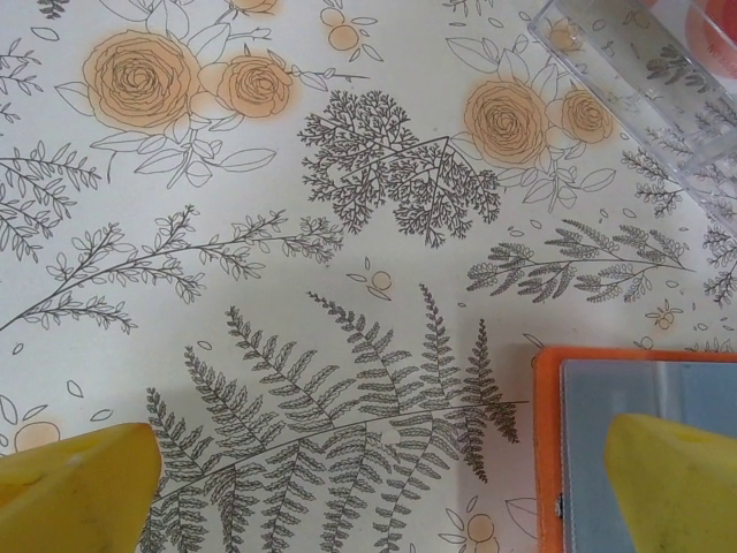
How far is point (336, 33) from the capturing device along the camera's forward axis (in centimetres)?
18.5

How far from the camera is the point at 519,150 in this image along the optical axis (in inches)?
7.66

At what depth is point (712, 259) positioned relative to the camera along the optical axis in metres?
0.207

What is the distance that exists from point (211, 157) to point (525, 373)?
0.148 m

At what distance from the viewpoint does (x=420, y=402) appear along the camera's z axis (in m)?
0.170

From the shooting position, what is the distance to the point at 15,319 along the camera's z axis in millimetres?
147

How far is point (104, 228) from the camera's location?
6.15 inches

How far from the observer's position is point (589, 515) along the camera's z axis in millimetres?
153

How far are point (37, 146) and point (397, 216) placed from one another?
0.431 ft

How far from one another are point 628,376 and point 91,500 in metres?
0.174

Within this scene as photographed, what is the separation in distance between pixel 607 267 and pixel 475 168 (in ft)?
0.239

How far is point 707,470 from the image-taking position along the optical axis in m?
0.067

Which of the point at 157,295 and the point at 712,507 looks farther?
the point at 157,295

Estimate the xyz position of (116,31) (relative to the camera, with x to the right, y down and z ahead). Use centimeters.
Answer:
(-9.6, -9.2, 16.7)

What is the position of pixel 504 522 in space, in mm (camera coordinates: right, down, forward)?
(50, 93, 169)

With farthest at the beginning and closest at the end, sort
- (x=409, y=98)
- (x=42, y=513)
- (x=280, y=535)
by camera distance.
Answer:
(x=409, y=98), (x=280, y=535), (x=42, y=513)

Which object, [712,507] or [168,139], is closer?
[712,507]
